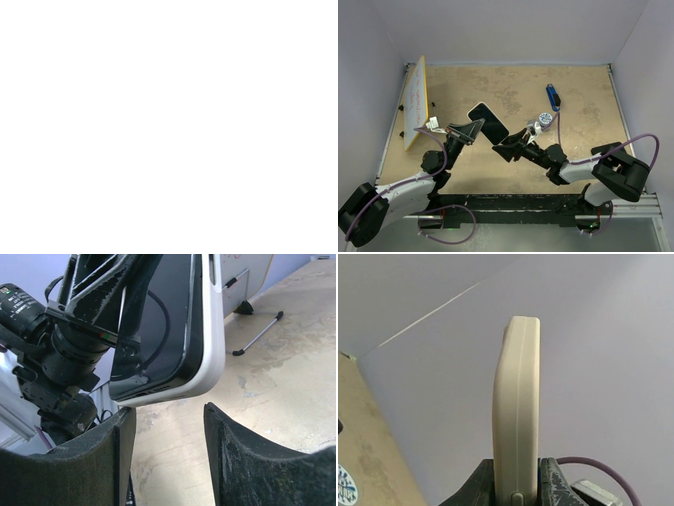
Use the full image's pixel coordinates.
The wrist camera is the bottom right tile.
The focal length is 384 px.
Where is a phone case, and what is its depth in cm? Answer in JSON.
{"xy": [516, 408], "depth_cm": 9.8}
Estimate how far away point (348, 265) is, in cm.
68.6
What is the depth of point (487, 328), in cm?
91.0
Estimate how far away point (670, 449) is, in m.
0.790
